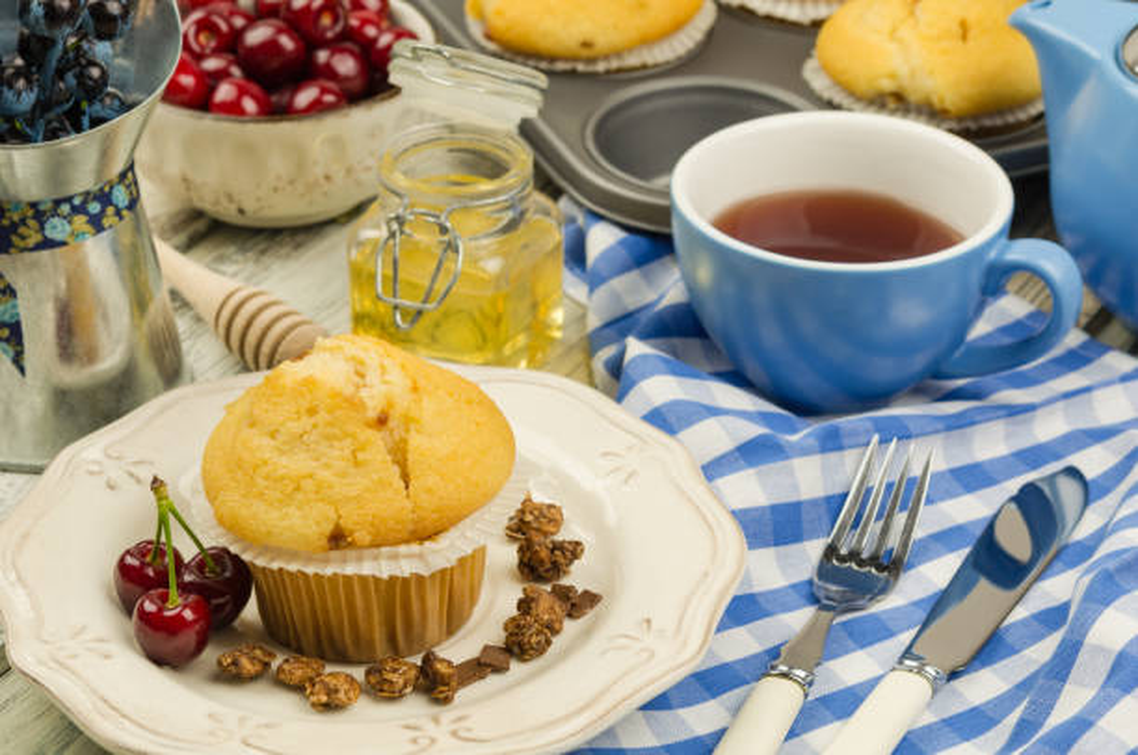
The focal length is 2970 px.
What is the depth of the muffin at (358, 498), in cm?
72.3
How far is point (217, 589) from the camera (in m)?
0.734
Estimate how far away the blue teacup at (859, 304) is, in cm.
82.3
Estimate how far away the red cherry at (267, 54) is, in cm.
88.4
